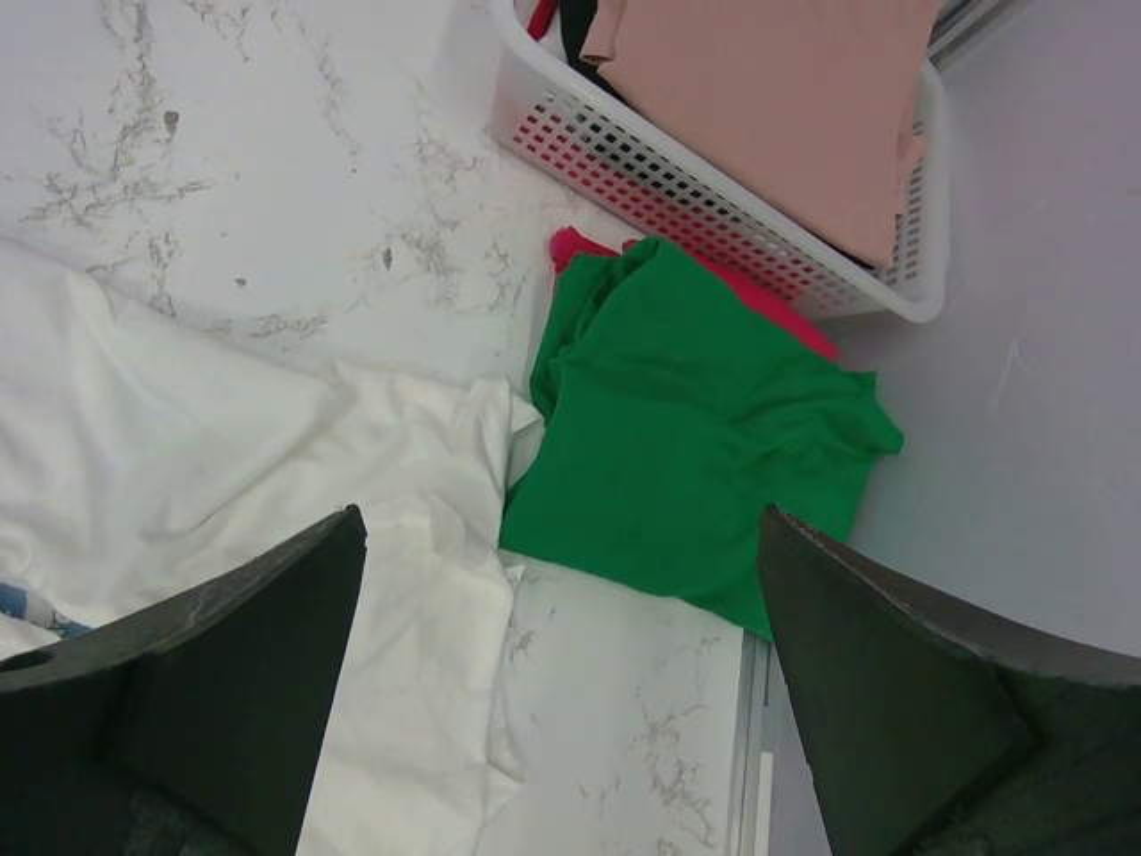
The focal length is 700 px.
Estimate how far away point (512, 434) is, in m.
0.403
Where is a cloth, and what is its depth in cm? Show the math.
Position in the image: (690, 414)
Opposite edges: (652, 592), (749, 310)
Size in the image = √((749 − 652)² + (592 − 310)²) = 298 px
Physical size ≈ 17.7 cm
Distance from the camera = focal length × physical size ÷ size in the image = 700 × 17.7 ÷ 298 = 41.6 cm
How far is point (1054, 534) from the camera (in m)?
0.365
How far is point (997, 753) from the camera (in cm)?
6.6
